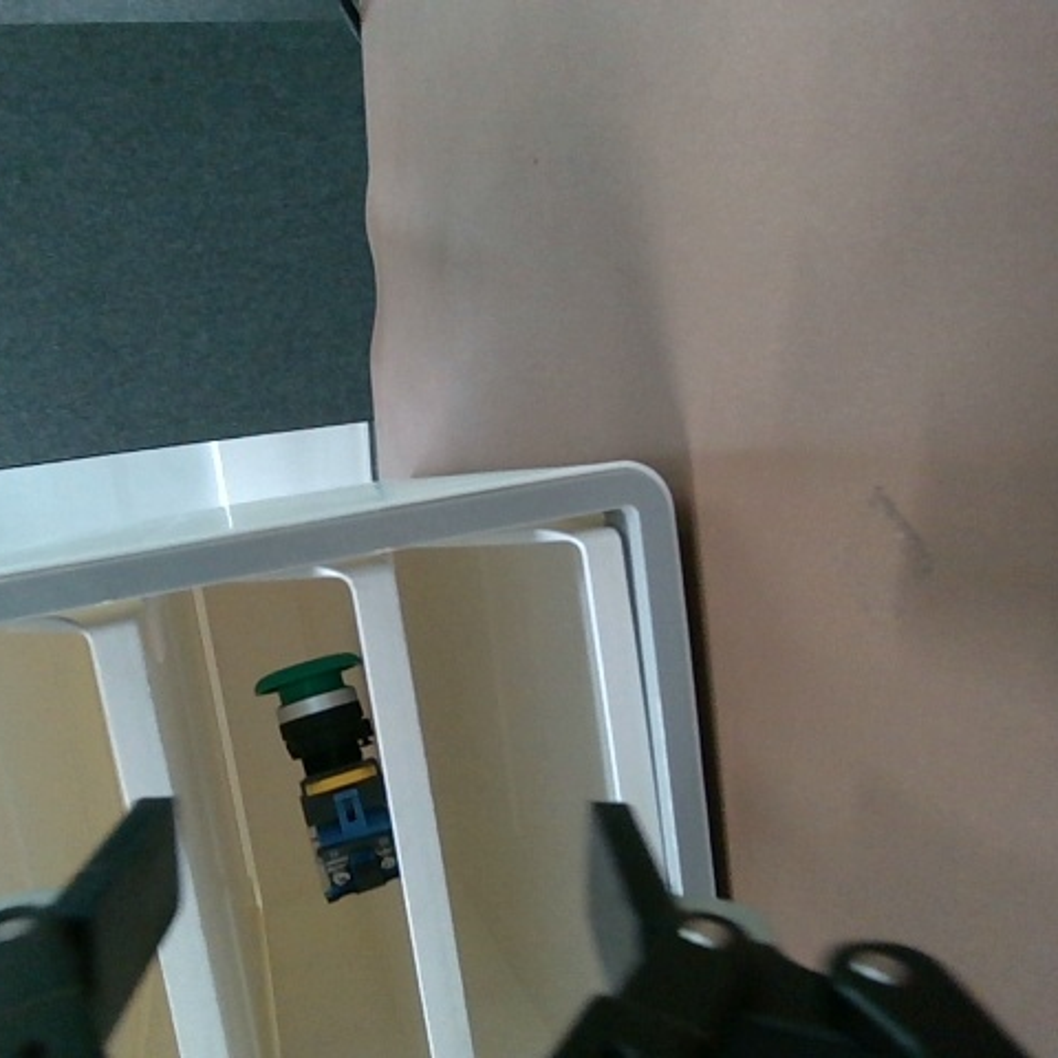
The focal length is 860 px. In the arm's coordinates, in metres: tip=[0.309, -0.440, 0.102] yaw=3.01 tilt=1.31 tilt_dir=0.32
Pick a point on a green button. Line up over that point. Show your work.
Green button: pixel (318, 763)
Spot straight below the gripper: (855, 739)
Gap right in the image ≈ -0.102 m
Gap up in the image ≈ -0.071 m
Image right, in the arm's axes = (cos(yaw), sin(yaw)) = (cos(3.01), sin(3.01)) = (-0.991, 0.131)
Image up, in the arm's axes = (-sin(yaw), cos(yaw)) = (-0.131, -0.991)
Move = gap right · image right + gap up · image up = -0.102 · (-0.991, 0.131) + (-0.071) · (-0.131, -0.991) = (0.110, 0.057) m
New position = tip + move = (0.309, -0.440) + (0.110, 0.057) = (0.419, -0.383) m
Distance to move = √(0.110² + 0.057²) = 0.124 m
Lined up already (within 0.02 m)? 0.124 ≥ 0.02, so no
